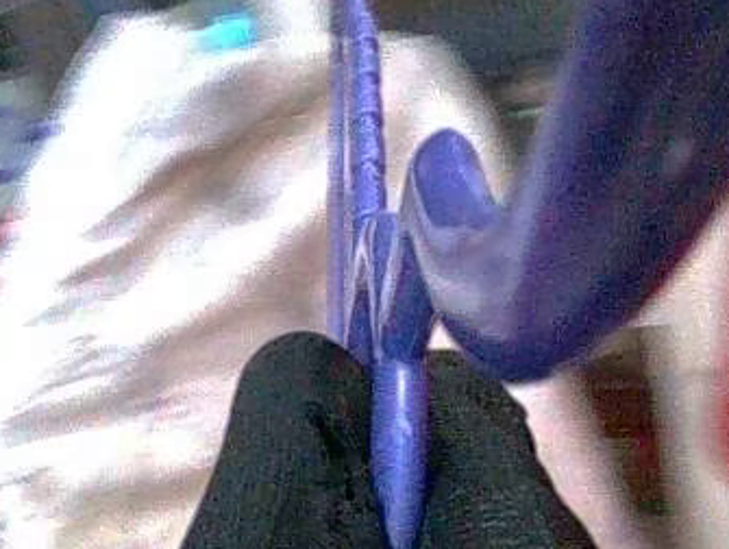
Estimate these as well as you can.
Going straight from the surface at (x=266, y=478) to the surface at (x=451, y=473) covers 1.5 cm.
Relative to the camera, the surface at (x=266, y=478) sits at a depth of 6.8 cm.
By my estimate, the surface at (x=505, y=495) is 6.9 cm from the camera.
